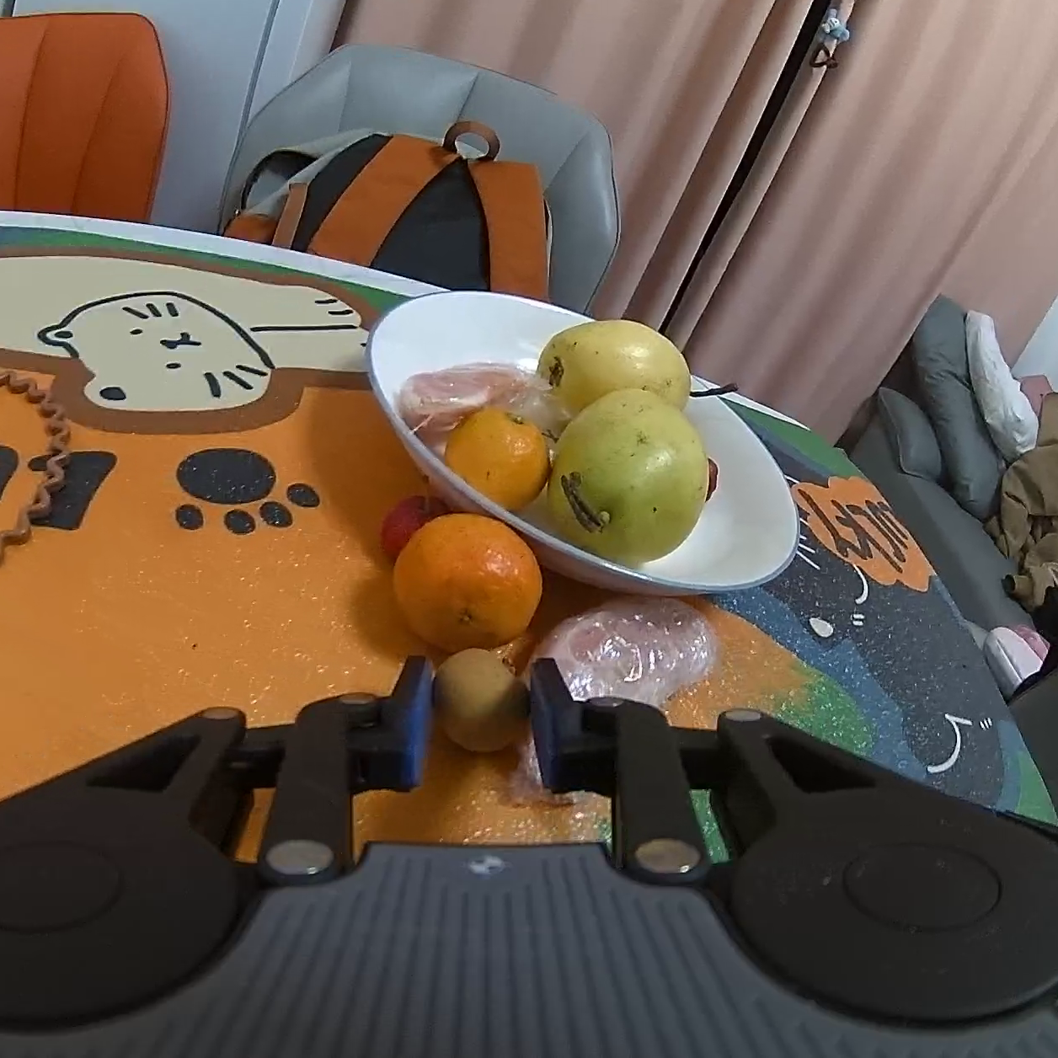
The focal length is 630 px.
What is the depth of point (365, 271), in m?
0.396
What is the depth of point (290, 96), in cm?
59.3
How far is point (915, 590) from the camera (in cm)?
34.8
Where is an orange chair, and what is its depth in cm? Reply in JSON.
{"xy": [19, 115], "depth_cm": 56.0}
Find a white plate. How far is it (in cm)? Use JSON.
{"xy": [735, 545], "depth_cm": 25.7}
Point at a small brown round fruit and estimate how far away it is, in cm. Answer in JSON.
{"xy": [483, 698], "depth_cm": 14.3}
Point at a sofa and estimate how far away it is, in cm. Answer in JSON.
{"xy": [937, 461], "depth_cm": 158.3}
